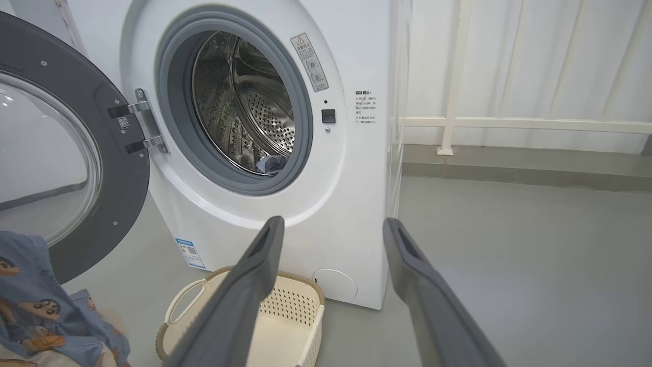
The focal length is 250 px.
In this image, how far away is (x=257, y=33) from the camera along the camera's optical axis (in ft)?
1.198

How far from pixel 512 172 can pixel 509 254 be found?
46.9 cm

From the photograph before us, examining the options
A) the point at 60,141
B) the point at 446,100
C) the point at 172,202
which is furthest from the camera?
the point at 446,100

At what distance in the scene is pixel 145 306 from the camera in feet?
2.176

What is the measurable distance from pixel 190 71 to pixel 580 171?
1.369 m

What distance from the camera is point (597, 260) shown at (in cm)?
64.2

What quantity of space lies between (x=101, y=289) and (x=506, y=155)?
62.69 inches

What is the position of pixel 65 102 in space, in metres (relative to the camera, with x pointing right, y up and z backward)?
(-0.434, 0.134, -0.396)

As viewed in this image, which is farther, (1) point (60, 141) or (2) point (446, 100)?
(2) point (446, 100)

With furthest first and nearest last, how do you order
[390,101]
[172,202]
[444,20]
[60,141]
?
[444,20]
[172,202]
[60,141]
[390,101]

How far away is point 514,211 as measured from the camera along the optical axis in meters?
0.862

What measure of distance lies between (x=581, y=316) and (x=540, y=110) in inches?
31.26

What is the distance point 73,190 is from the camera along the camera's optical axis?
43.2 centimetres

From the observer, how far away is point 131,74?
1.552 feet

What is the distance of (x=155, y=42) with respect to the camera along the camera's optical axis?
1.395ft

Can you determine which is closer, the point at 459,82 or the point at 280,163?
the point at 280,163

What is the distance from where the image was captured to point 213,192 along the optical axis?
1.865ft

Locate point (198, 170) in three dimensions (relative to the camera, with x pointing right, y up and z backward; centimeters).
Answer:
(-28.3, 2.6, -55.4)

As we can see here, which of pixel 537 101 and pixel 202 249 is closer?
pixel 202 249

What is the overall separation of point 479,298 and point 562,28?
974mm

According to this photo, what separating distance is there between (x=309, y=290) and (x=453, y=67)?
3.229 ft

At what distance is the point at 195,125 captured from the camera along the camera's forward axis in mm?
558

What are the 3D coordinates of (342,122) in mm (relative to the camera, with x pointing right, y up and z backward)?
(25, 93, -391)
